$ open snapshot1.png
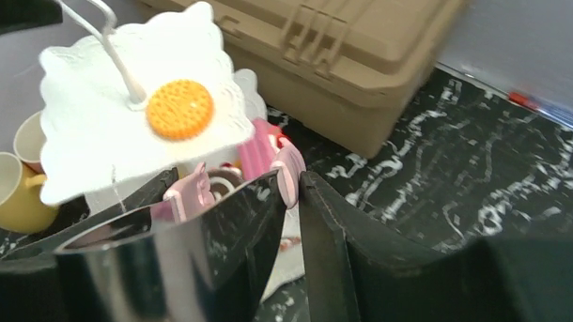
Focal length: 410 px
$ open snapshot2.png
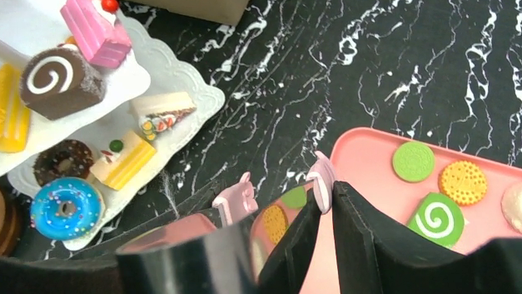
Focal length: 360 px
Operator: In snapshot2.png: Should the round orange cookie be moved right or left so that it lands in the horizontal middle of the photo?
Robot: Left.
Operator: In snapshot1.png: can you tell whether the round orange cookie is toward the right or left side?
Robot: Left.
